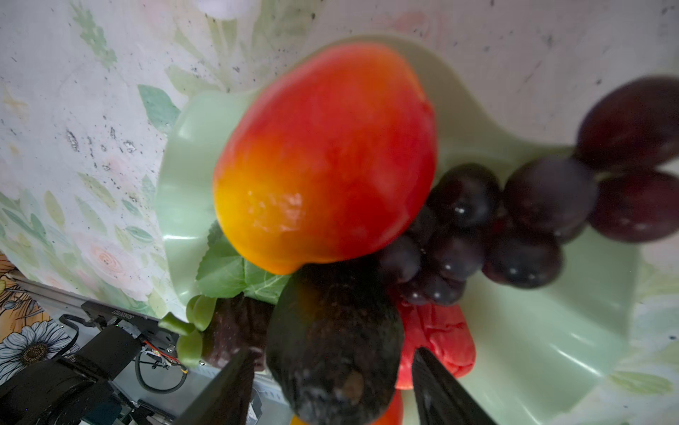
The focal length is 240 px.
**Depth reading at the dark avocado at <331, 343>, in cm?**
7.0 cm

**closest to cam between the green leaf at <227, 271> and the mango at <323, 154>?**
the mango

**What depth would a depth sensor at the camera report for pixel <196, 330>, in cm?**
13.4 cm

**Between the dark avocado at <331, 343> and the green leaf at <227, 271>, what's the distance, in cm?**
7.3 cm

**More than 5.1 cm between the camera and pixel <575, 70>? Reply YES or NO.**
YES

